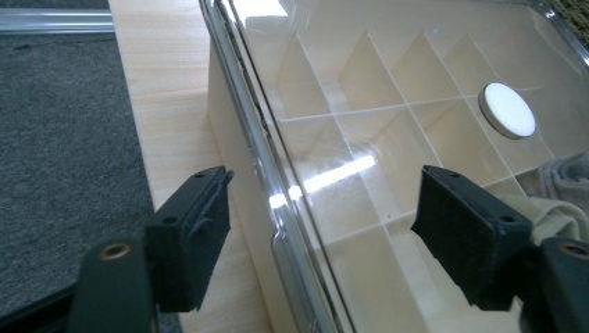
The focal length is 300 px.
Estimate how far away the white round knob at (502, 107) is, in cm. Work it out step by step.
Real size: about 3.5 cm
Edges: (484, 89), (530, 135)
Size in pixels = sqrt((530 - 484)^2 + (135 - 89)^2) = 65 px
Distance = focal length * real size / size in pixels = 300 * 3.5 / 65 = 16.2 cm
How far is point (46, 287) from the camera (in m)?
0.626
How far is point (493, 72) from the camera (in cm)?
24.6
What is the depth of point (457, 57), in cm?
27.0
